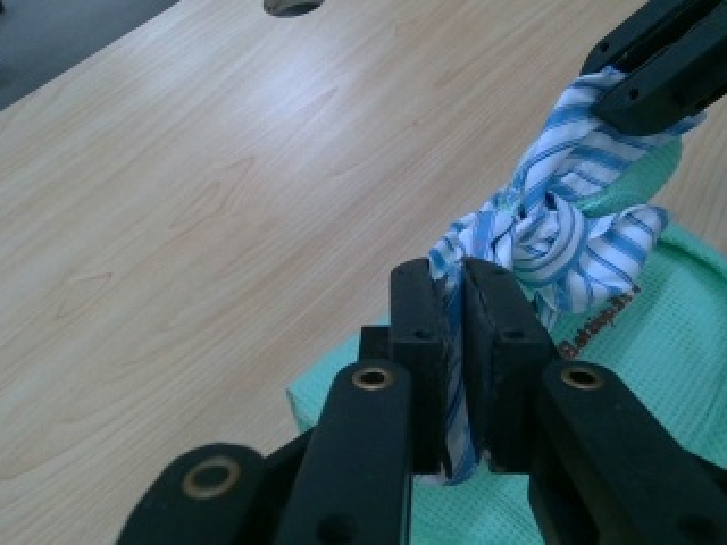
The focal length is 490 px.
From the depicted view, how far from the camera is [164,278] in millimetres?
253

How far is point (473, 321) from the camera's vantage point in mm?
87

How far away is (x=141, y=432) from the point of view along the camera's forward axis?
0.211m

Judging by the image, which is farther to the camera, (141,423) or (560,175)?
(141,423)

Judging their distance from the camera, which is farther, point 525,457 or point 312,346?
point 312,346

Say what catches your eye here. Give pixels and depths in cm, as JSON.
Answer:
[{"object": "blue-and-white striped fabric strip", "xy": [548, 228], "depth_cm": 12.3}]

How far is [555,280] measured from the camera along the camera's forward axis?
0.131 m

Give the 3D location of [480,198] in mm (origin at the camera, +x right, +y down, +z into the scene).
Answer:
(60, -38, 249)

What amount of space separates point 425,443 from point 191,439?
0.514 ft

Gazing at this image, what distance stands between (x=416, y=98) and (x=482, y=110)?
41 millimetres

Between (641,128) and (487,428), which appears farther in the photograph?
(641,128)

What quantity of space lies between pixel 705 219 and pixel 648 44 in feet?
0.427

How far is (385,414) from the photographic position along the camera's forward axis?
2.50 inches

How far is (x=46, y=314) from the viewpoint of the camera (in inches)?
9.91

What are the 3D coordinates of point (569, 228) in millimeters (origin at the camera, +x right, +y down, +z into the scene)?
(53, -11, 123)

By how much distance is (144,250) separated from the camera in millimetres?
265

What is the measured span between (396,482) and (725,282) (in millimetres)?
207

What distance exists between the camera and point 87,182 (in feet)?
0.984
